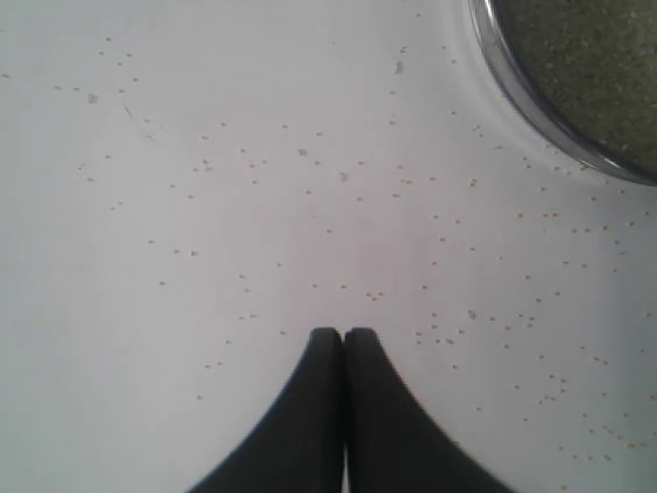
Depth estimate for the point at column 102, row 456, please. -> From where the picture was taken, the point at column 102, row 456 is about 29.3cm away.
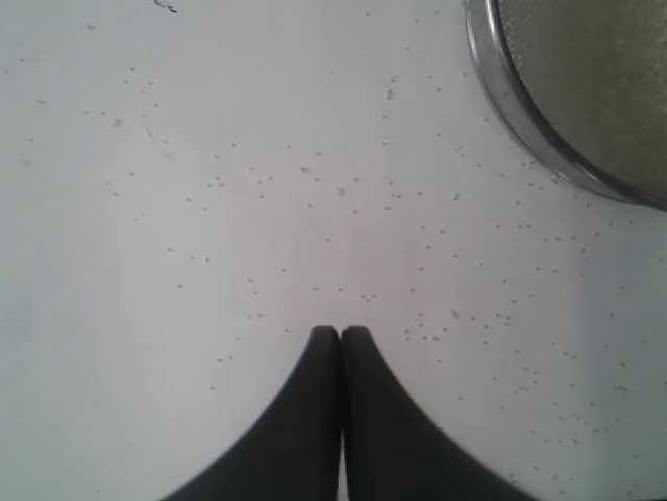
Depth estimate for the speckled table at column 187, row 157, please. -> From where the picture was taken, the speckled table at column 187, row 157 is about 28.3cm away.
